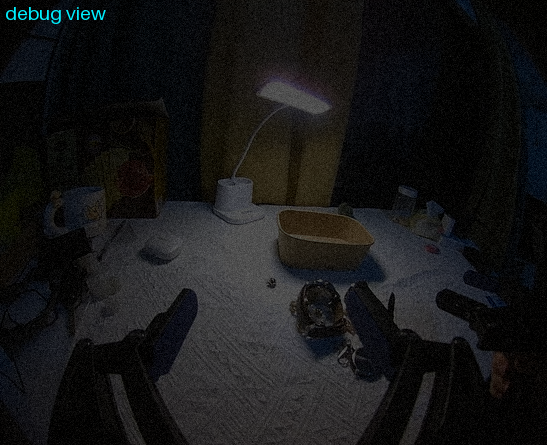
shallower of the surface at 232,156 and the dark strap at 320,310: the dark strap at 320,310
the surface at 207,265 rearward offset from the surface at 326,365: 12.2 cm
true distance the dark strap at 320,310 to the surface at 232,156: 39.2 cm
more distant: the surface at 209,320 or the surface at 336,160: the surface at 336,160
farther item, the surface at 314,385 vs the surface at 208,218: the surface at 208,218
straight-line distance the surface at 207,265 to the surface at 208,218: 16.8 cm
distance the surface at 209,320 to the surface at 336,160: 48.5 cm
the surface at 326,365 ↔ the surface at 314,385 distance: 2.8 cm
